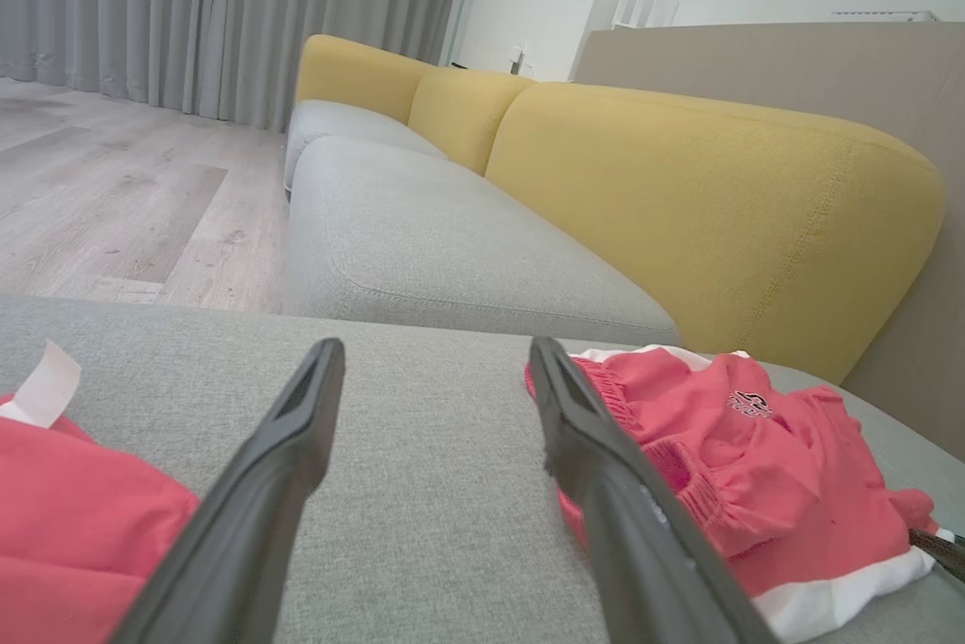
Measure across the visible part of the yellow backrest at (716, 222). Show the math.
Actual size: about 111.7 cm
Edges: (486, 169), (919, 269)
Apparent size = sqrt((919 - 486)^2 + (269 - 169)^2) = 444 px
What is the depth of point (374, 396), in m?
0.282
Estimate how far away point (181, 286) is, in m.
1.087
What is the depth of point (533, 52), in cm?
203.3
